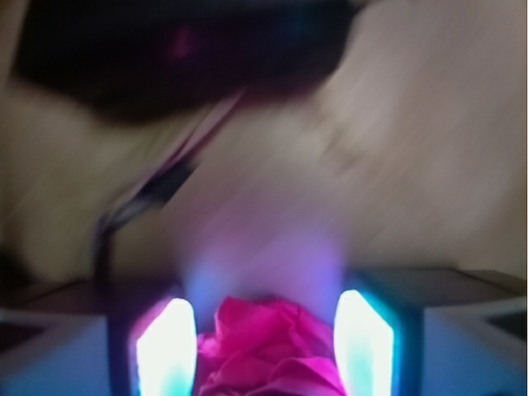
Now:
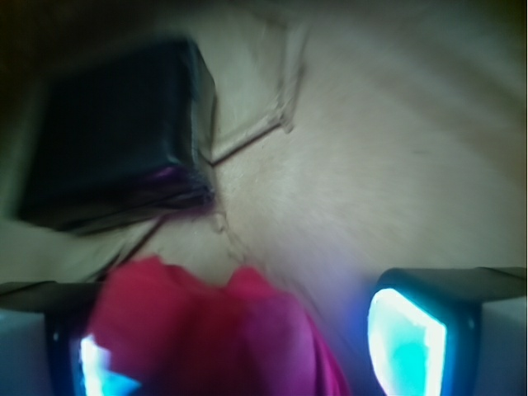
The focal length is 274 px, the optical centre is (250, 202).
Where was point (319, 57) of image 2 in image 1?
out of view
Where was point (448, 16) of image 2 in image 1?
out of view
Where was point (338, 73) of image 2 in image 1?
out of view
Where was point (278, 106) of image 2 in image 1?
out of view
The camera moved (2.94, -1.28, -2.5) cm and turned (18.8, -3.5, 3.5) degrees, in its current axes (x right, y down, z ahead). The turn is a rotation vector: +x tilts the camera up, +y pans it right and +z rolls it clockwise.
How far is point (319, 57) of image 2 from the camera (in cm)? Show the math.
In image 1: out of view, so can't triangulate
Depth by eye ~ 8.5 cm
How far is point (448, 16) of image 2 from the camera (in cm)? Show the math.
In image 1: out of view, so can't triangulate
Depth by eye ~ 7.8 cm
